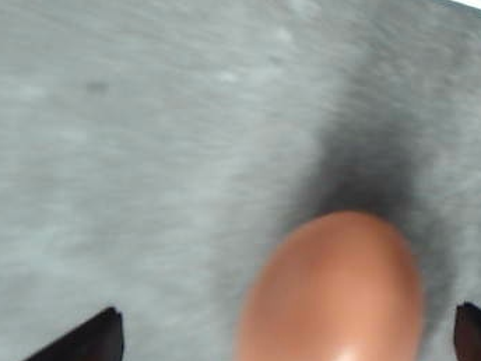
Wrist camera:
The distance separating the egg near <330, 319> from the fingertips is 2.0cm.
